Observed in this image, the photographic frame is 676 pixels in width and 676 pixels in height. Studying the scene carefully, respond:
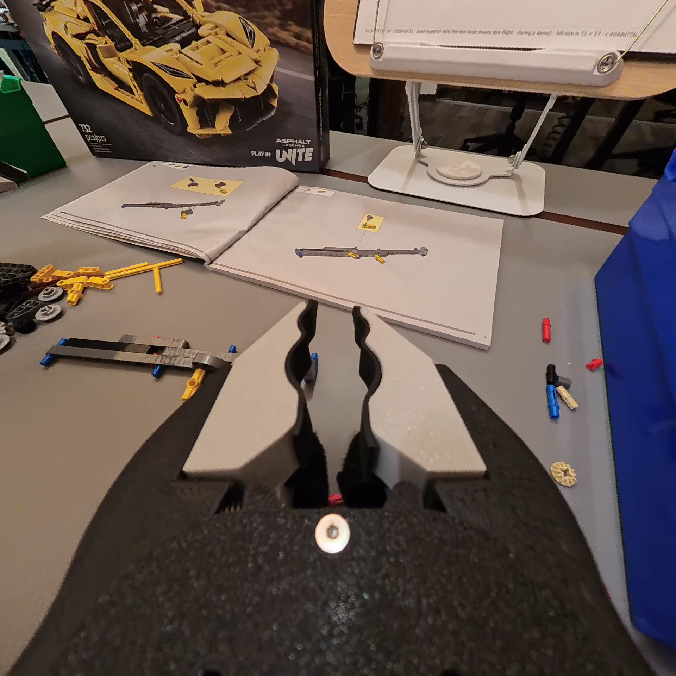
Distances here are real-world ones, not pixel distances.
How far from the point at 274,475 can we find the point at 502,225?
35.9 cm

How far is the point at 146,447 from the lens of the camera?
6.9 cm

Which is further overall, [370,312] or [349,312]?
[349,312]

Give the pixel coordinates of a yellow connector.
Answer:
(192,384)

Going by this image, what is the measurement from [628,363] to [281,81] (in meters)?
0.45

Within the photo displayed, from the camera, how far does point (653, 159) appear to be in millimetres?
1701

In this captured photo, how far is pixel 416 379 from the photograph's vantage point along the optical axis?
0.09 metres

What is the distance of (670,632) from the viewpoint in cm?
10.8

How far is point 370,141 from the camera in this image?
50.0cm

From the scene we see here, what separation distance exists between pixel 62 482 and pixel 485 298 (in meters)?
0.33

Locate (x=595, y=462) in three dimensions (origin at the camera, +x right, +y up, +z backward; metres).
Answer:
(0.153, -0.074, -0.168)

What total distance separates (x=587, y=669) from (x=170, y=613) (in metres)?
0.06

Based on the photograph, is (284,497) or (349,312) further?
(349,312)

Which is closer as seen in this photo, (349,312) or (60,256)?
(349,312)

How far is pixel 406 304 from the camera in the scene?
0.25 m

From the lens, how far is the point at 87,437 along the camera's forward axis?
0.18m

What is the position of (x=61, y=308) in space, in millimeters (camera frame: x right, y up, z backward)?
(-242, 26, -248)

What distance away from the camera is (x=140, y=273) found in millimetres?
283
